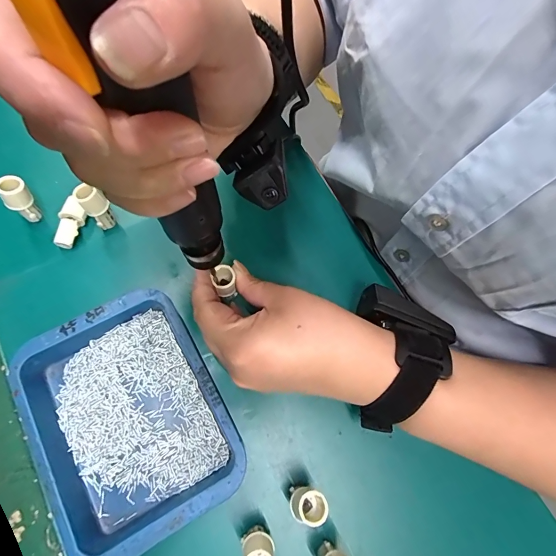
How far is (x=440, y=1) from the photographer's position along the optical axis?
16.3 cm

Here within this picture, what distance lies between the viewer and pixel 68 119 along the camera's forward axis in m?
0.090

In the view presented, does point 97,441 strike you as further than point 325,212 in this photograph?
No

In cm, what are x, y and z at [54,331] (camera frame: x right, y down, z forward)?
(-16.1, 3.9, 24.3)

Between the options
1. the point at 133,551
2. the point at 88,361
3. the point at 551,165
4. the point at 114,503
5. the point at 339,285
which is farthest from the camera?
the point at 339,285

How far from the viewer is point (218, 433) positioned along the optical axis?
24.2 cm

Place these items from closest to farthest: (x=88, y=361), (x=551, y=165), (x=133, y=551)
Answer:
(x=551, y=165) < (x=133, y=551) < (x=88, y=361)

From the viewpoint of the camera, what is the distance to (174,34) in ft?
0.288

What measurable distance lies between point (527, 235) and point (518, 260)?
15 mm

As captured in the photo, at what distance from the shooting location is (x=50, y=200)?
31.2 centimetres

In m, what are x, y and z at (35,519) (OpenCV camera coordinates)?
(-0.163, 0.162, 0.222)

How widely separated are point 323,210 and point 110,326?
0.214 m

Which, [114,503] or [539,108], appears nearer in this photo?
[539,108]

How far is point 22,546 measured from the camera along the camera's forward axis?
0.713ft

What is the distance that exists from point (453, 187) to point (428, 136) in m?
0.030

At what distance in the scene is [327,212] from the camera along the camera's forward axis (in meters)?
0.336

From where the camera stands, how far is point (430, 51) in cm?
17.2

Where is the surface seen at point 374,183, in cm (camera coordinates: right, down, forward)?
(6.5, -6.3, 23.6)

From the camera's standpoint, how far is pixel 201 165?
12.7cm

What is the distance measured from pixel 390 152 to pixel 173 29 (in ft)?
0.512

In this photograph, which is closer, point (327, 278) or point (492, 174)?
point (492, 174)

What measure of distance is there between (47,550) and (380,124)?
345 mm

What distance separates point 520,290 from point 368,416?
0.121 m
